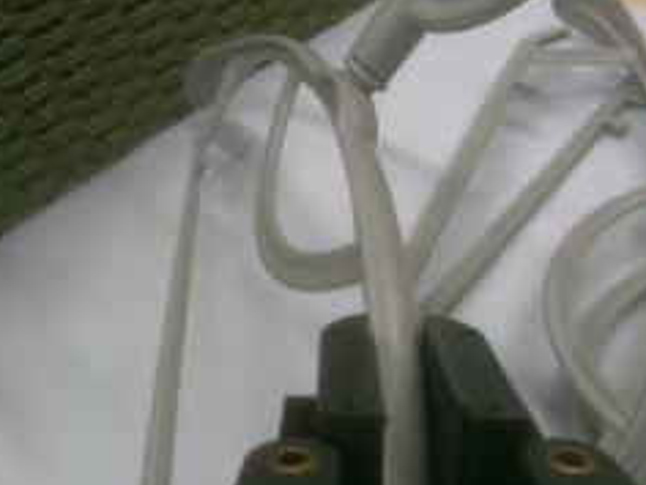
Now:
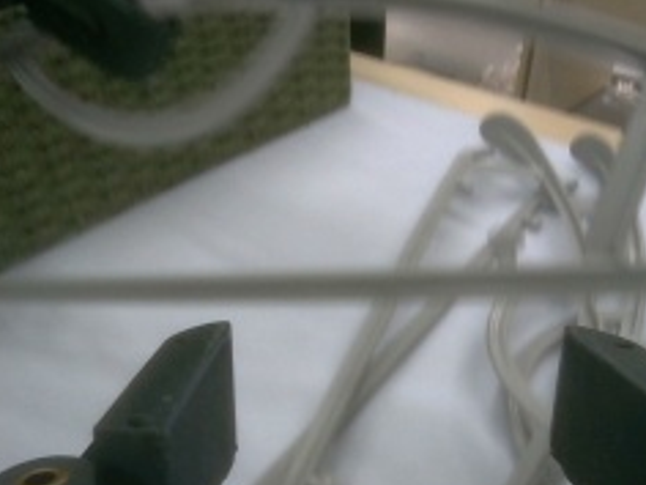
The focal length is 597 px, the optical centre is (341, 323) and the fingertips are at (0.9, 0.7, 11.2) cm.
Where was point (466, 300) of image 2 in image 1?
[522, 241]
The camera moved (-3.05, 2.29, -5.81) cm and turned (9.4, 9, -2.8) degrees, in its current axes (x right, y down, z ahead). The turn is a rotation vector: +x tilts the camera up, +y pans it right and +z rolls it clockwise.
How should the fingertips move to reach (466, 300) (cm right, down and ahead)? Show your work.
In image 1: (522, 241)
Lens distortion: small
With the camera's turn undone = (522, 241) rotated by (-9.4, -9, 2.8) degrees = (424, 347)
Shift in y = 347 - 300 = 47 px
Pixels from centre = 347 - 323 = 24 px
Depth = (focal length * move down - pixels from centre * move ahead) / shift = (597 * 2.29 - 24 * (-5.81)) / 47 = (1367.13 - (-139.44)) / 47 = 1506.57 / 47 = 32.1 cm
Right of the camera = (x - centre x) * depth / focal length = (466 - 341) * 32.1 / 597 = 6.7 cm
Down from the camera = (y - centre y) * depth / focal length = (300 - 323) * 32.1 / 597 = -1.2 cm
From the fingertips = (right, down, depth) - fingertips = (6.7, -1.2, 32.1) - (0.9, 0.7, 11.2) = (5.8, -1.9, 20.9) cm
Is that point where the fingertips would close? no
